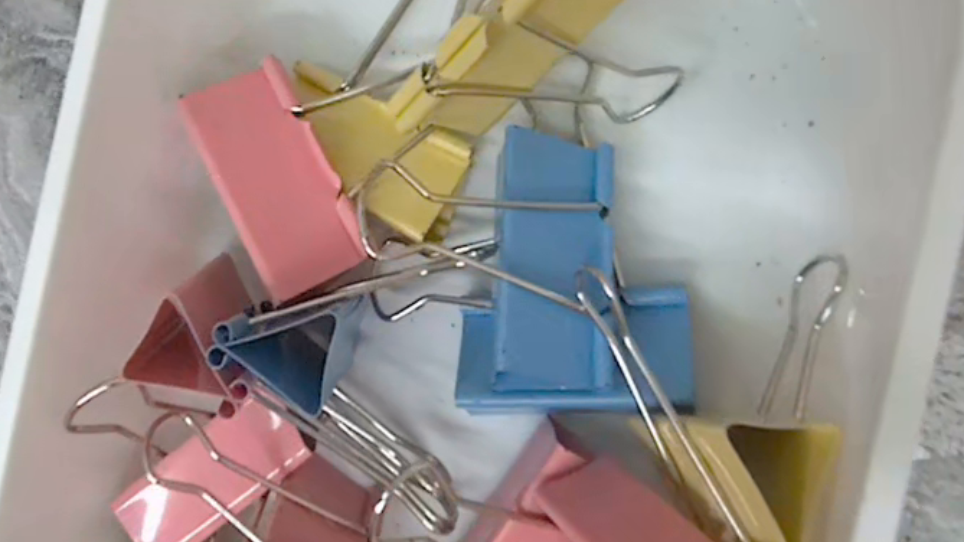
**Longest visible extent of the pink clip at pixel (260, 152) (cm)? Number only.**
4.9

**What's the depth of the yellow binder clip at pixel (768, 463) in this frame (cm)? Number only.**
17.8

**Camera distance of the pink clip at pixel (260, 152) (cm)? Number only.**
22.2

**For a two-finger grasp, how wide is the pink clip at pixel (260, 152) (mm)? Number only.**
25

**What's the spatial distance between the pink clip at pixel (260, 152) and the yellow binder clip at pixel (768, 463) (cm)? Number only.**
12.1

